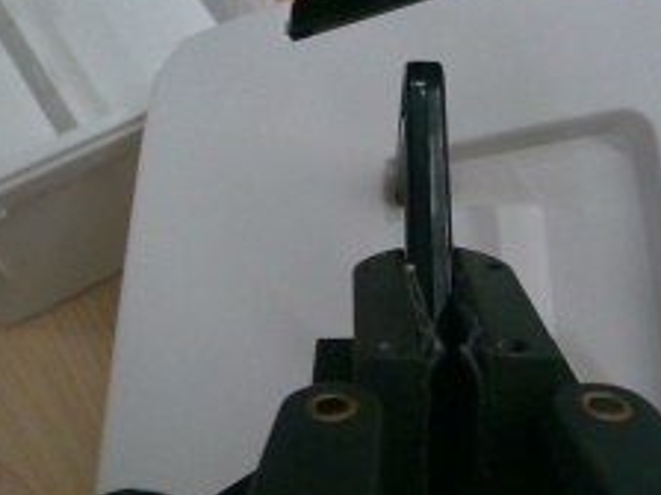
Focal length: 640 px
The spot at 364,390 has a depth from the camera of 7.4 cm.
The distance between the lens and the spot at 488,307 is 8.6 cm.
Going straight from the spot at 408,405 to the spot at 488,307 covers 1.9 cm.
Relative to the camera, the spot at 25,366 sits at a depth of 32.2 cm.
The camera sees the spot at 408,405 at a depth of 7.7 cm.
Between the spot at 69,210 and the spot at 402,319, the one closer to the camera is the spot at 402,319.
